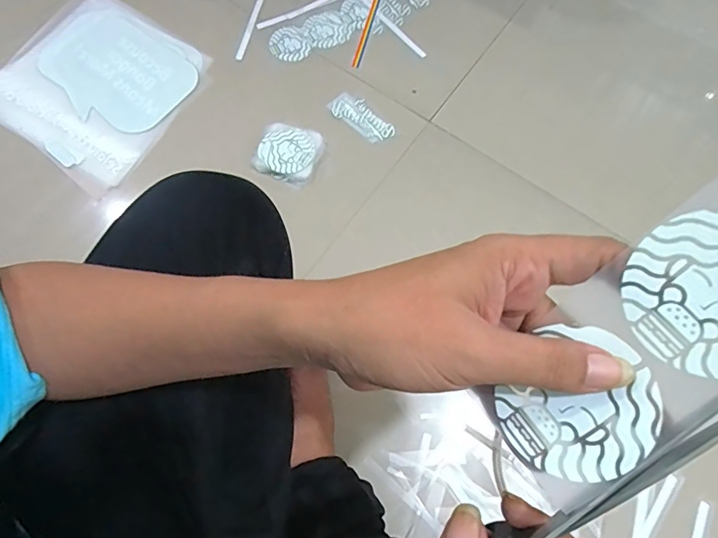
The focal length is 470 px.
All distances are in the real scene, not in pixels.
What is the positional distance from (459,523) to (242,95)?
2.143 ft

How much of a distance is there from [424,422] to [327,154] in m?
0.387

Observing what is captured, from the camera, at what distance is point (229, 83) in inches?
28.24

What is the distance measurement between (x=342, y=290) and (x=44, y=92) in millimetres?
700

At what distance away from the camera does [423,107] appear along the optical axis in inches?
28.07

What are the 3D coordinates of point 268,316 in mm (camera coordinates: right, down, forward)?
(-44, 23, 229)

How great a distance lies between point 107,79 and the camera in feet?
2.300

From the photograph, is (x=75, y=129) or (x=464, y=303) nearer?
(x=464, y=303)

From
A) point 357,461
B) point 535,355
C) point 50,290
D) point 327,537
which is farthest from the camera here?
point 357,461

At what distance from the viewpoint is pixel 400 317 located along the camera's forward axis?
0.204 meters

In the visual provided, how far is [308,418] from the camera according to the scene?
501 millimetres

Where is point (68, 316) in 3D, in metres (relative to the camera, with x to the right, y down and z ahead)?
(-0.169, 0.028, 0.276)

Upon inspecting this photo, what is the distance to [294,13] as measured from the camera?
76.5cm

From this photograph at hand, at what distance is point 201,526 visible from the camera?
37.6cm

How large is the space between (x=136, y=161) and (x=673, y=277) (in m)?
0.662

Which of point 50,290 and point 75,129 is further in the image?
point 75,129

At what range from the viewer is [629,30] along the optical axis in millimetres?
743

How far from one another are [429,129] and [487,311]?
1.783 ft

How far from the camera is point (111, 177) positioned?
0.665 m

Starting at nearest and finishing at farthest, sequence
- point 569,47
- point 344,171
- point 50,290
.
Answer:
point 50,290
point 344,171
point 569,47

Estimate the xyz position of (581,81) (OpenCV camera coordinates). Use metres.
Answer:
(0.342, -0.288, 0.726)

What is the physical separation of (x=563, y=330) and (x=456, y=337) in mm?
56

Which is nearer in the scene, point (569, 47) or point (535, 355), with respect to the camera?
point (535, 355)
